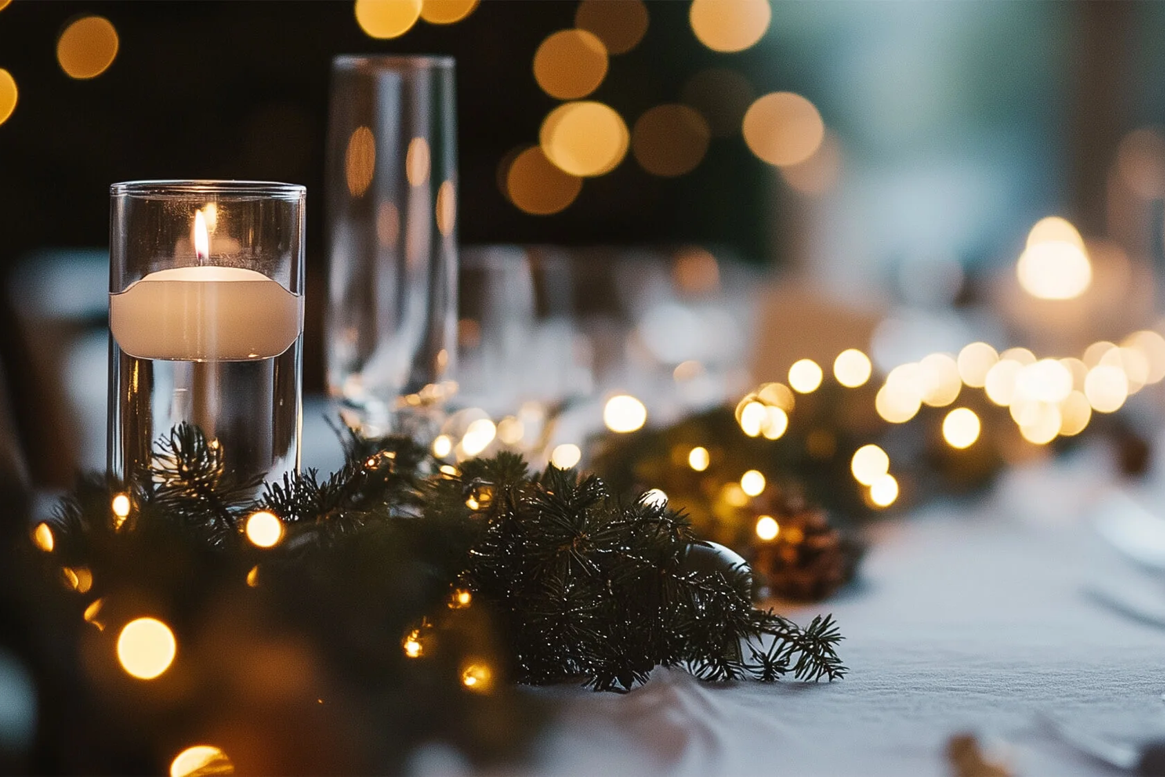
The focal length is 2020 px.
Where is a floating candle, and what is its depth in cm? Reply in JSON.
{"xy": [204, 315], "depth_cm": 74.8}
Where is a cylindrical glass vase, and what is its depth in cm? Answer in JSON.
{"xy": [393, 243], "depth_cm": 93.9}
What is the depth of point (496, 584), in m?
0.742
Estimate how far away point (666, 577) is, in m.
0.751
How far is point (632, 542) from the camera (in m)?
0.749
